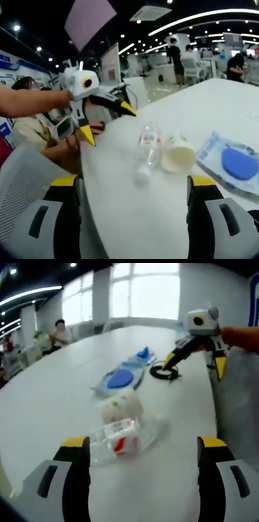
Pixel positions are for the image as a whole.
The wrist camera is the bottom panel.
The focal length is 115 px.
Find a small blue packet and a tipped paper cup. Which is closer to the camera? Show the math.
Small blue packet: pixel (143, 355), depth ≈ 51.7 cm
Tipped paper cup: pixel (121, 407), depth ≈ 21.8 cm
Comparison: 21.8 < 51.7
Closer: tipped paper cup
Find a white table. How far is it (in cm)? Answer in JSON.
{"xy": [46, 403], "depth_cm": 27.8}
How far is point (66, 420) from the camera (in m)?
0.239
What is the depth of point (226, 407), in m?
0.261
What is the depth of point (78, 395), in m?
0.317
